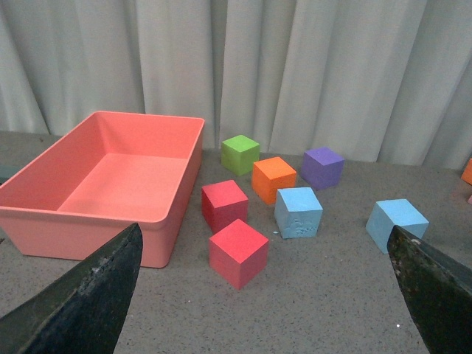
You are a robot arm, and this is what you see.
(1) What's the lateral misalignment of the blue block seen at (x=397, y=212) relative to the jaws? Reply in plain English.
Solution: To be in line with the blue block seen at (x=397, y=212), the fingertips should slide 9.8 in to the right.
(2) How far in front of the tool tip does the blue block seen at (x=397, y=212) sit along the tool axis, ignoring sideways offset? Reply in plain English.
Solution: The forward offset of the blue block seen at (x=397, y=212) from the gripper's fingertips along the gripper's pointing direction is 11.9 in.
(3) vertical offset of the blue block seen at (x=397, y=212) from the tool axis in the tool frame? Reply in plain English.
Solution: The up/down offset of the blue block seen at (x=397, y=212) from the tool axis, in the end effector's frame, is 8.1 in down.
